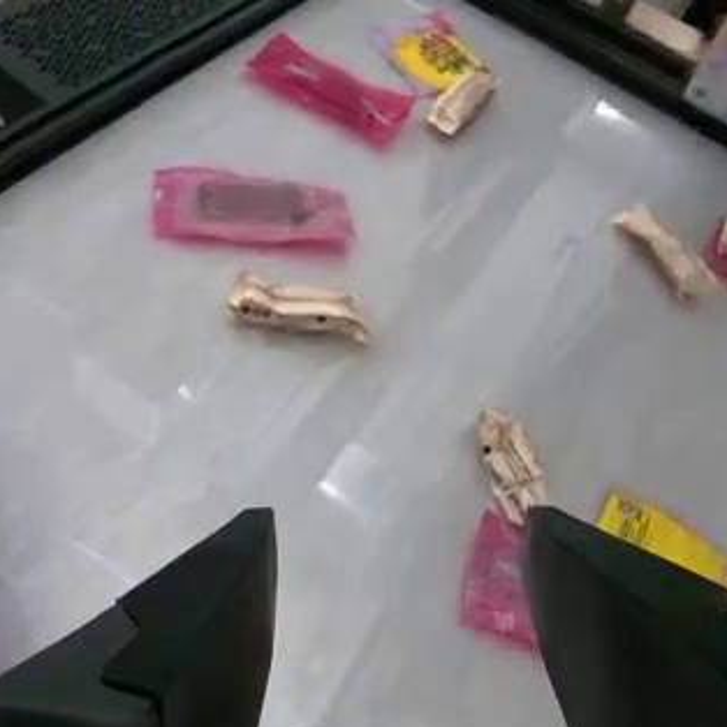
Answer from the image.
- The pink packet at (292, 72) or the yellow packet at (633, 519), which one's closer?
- The yellow packet
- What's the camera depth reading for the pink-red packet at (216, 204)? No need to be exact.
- ~42 cm
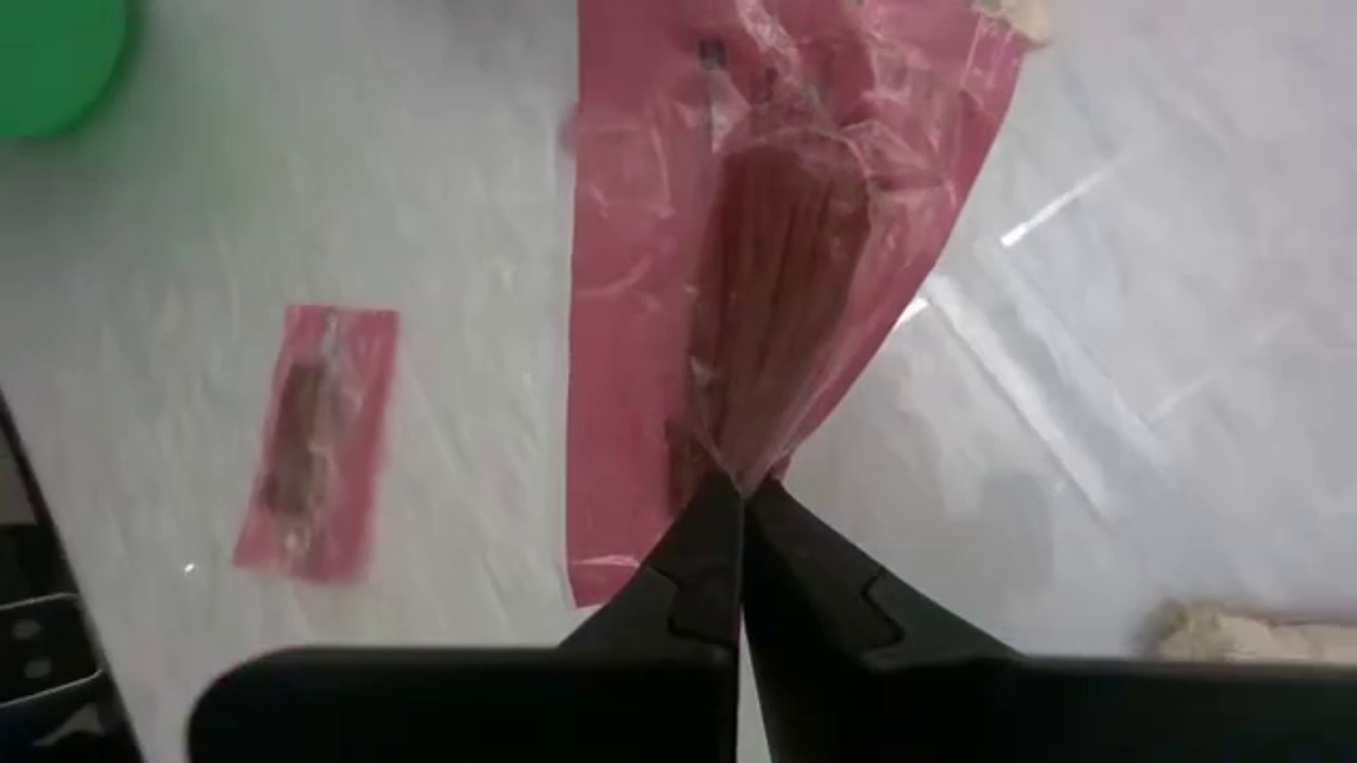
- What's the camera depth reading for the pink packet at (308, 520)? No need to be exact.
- ~28 cm
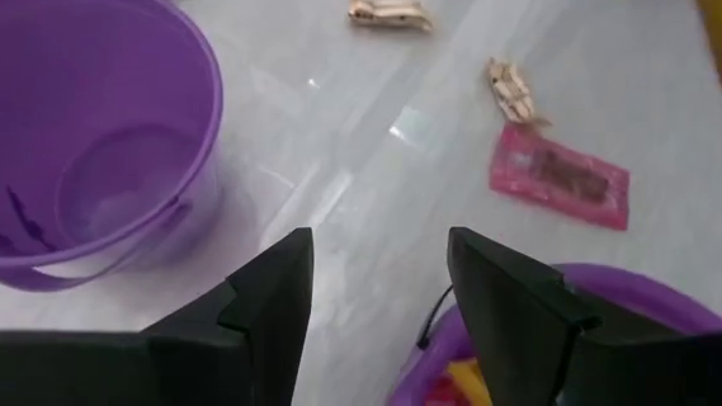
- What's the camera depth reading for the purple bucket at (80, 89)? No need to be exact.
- ~25 cm
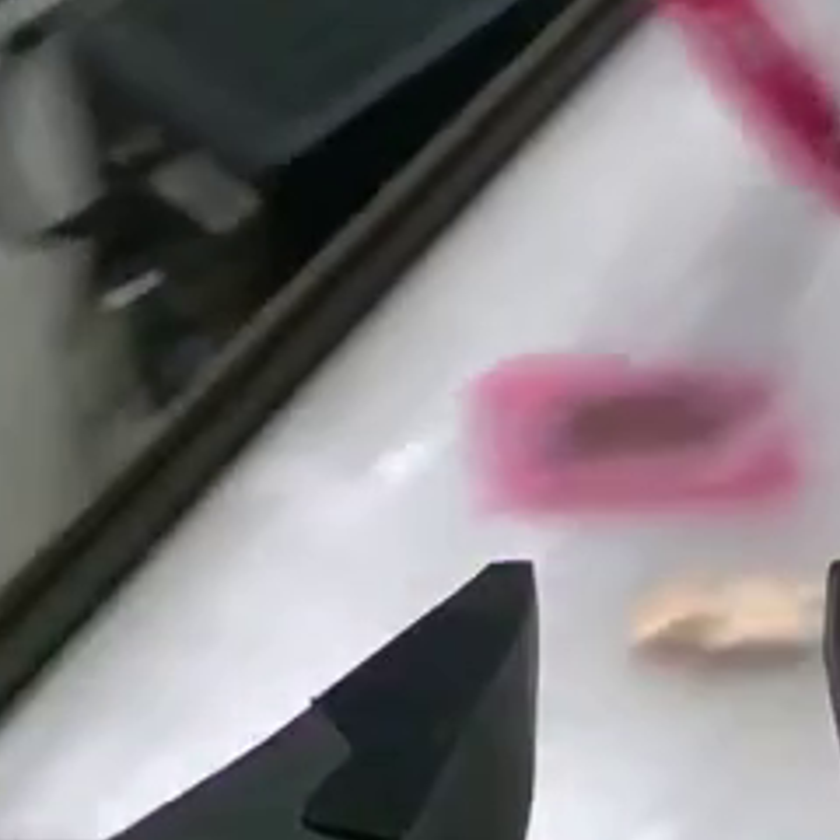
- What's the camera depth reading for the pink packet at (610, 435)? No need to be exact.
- ~39 cm
